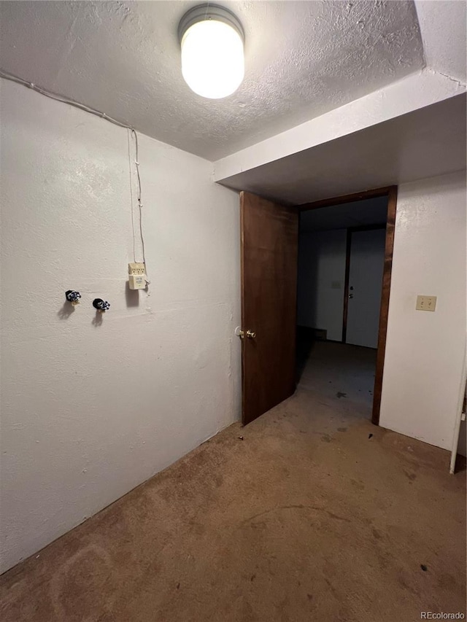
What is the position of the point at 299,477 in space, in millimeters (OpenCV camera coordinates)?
(424, 1068, 1616)

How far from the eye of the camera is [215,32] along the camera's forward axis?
773 millimetres

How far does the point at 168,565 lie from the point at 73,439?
730 millimetres

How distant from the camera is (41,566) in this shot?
1.15 m

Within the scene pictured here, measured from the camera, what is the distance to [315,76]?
101cm

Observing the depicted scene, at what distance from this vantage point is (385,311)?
79.5 inches

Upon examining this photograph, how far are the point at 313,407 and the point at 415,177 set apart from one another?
2043 millimetres

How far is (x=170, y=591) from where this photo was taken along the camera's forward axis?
1.05 m

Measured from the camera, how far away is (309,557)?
1.16 metres

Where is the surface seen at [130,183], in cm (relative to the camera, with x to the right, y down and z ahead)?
(-56, -69, 137)

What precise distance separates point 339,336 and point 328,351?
23.9 inches

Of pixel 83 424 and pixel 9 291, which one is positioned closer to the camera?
pixel 9 291

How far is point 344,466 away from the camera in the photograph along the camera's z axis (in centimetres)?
171

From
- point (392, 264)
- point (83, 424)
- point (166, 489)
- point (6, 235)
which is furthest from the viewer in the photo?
point (392, 264)

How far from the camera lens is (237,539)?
4.09ft

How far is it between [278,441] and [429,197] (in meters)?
2.09

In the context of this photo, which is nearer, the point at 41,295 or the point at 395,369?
the point at 41,295

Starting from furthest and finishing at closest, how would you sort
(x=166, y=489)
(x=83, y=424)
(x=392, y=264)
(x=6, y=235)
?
(x=392, y=264) → (x=166, y=489) → (x=83, y=424) → (x=6, y=235)

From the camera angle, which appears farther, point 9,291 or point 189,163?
point 189,163

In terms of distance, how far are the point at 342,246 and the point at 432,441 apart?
326cm

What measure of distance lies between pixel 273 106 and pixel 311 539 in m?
2.10

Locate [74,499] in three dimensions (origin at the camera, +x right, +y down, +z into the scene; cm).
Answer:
(-82, 97, 129)

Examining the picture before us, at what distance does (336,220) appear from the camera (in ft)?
12.1
